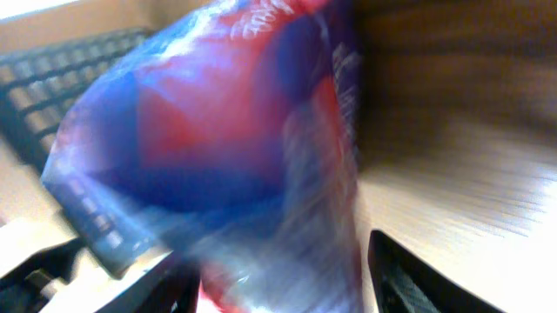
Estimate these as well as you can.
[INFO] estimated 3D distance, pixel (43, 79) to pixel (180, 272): 48 cm
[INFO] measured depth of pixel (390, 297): 7 cm
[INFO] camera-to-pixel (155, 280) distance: 7 cm
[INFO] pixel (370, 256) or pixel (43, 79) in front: pixel (370, 256)
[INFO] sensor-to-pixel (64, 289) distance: 40 cm
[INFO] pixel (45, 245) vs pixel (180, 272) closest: pixel (180, 272)
